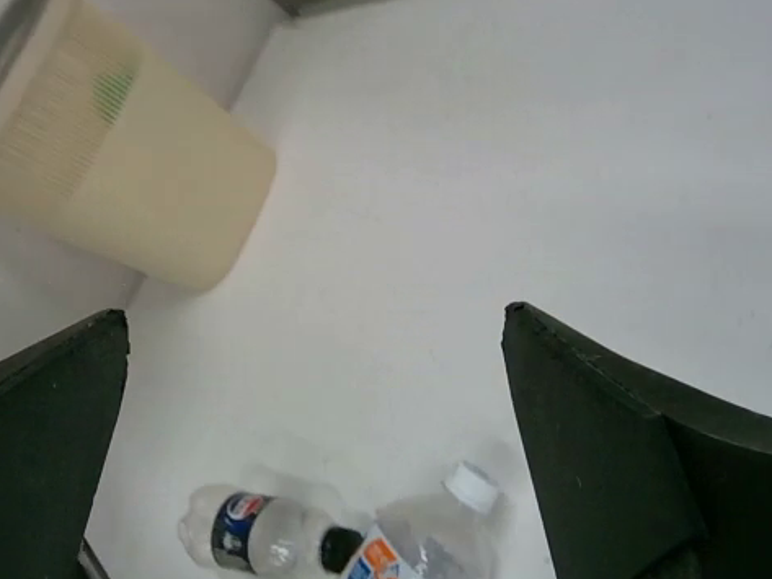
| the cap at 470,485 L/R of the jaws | right |
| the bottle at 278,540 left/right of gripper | left |
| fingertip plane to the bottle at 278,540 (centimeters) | 4.4 |
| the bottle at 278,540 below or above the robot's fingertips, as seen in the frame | below |
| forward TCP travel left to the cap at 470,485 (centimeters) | 4.7 |
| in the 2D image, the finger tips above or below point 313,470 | above |
